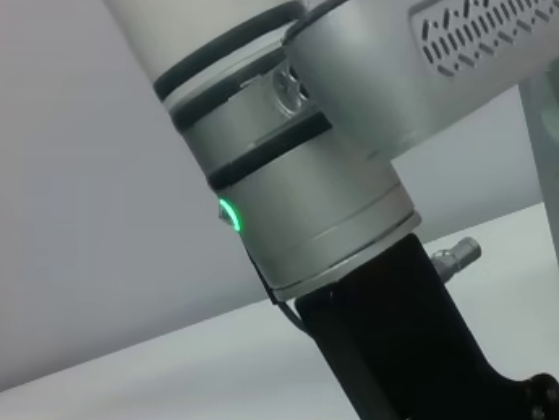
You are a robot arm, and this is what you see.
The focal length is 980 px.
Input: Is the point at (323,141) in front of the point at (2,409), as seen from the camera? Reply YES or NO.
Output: YES
